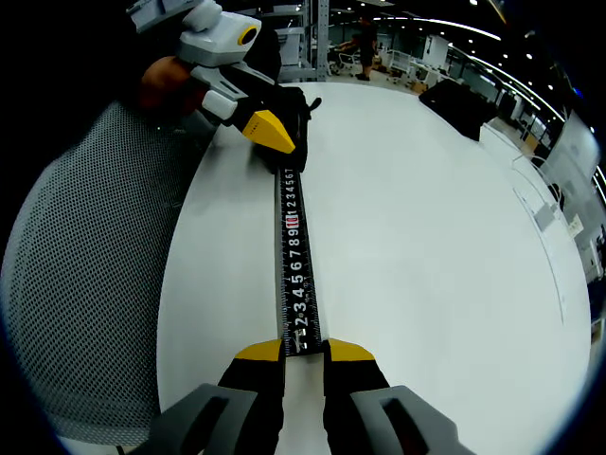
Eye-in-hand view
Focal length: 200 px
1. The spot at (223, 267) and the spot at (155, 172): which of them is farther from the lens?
the spot at (155, 172)
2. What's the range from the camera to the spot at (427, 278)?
0.148m
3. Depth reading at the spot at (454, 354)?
0.111m
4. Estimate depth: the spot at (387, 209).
0.184m
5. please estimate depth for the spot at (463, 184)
0.218m
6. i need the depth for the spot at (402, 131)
0.279m
